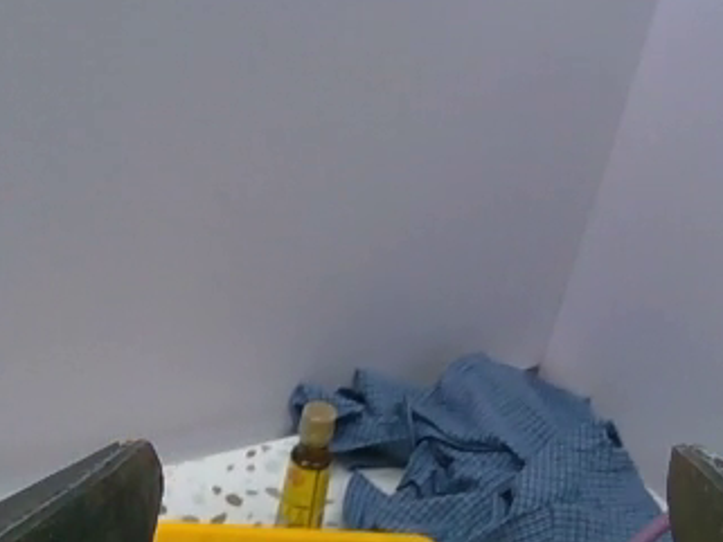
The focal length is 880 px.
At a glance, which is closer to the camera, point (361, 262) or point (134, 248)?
point (134, 248)

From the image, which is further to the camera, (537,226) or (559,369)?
(559,369)

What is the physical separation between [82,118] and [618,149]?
63.8cm

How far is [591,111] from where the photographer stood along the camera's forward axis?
1.03 m

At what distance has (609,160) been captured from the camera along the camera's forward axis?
108.2 cm

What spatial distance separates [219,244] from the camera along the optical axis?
0.85m

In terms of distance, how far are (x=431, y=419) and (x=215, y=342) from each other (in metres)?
0.25

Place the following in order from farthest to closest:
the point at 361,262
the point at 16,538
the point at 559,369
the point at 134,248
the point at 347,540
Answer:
the point at 559,369 → the point at 361,262 → the point at 134,248 → the point at 347,540 → the point at 16,538

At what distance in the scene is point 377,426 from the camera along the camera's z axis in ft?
3.16

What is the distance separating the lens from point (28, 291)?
0.77 meters

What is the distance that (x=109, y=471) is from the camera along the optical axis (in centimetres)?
12.9

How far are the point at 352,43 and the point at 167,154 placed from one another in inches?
7.68

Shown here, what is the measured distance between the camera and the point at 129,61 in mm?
720

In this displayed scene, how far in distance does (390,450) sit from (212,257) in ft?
0.91

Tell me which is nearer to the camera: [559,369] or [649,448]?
[649,448]

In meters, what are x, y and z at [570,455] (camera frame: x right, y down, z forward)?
(0.207, 0.183, 0.847)

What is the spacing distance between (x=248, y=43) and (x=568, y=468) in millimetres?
490

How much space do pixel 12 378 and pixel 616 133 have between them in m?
0.72

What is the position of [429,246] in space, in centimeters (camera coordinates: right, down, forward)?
(7.8, -2.7, 99.5)

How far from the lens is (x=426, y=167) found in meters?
0.94

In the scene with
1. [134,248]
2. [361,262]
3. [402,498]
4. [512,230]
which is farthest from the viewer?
[512,230]

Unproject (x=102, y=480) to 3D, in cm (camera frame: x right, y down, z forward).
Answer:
(-3.6, 2.9, 12.6)

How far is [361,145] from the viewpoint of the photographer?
34.50 inches
